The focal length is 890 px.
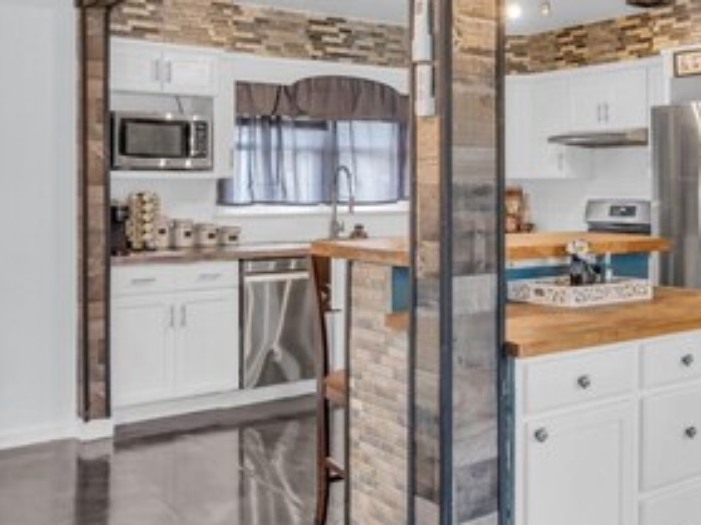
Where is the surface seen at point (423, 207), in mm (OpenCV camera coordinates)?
(194, -145, 2329)

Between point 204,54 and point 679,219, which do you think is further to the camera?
point 204,54

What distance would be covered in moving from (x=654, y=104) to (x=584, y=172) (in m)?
1.20

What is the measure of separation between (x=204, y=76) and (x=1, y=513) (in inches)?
116

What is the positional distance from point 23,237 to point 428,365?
3380 mm

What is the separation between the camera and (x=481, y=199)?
7.53ft

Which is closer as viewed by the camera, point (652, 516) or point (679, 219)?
point (652, 516)

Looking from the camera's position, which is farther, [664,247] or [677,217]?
[677,217]

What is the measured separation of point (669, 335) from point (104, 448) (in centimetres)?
331

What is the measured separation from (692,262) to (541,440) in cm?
292

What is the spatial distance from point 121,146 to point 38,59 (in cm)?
70

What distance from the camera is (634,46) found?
6.20 m

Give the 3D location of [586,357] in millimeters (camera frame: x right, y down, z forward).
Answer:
(667, 270, 2467)

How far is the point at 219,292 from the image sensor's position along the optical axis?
5.58 meters

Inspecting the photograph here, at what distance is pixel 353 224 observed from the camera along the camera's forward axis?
6.91m

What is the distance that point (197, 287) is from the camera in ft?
18.1

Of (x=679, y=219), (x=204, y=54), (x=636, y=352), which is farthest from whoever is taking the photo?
(x=204, y=54)

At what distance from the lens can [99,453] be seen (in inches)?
193

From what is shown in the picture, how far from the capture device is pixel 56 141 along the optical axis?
513 cm

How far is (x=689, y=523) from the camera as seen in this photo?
9.01ft

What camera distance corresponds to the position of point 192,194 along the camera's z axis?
6.24 meters

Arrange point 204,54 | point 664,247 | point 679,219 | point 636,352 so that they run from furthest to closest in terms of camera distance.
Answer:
1. point 204,54
2. point 679,219
3. point 664,247
4. point 636,352

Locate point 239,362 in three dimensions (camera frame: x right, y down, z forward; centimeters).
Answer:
(-64, 60, 564)
